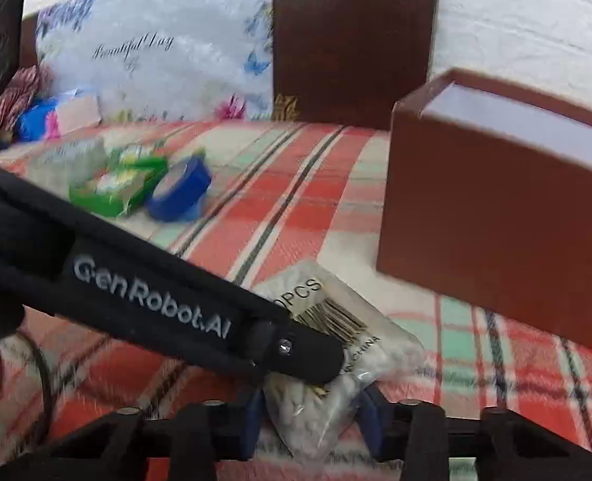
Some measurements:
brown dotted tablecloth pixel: Not in view
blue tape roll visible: True
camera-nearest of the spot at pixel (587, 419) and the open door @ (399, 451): Open door not visible
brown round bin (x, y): No brown round bin visible
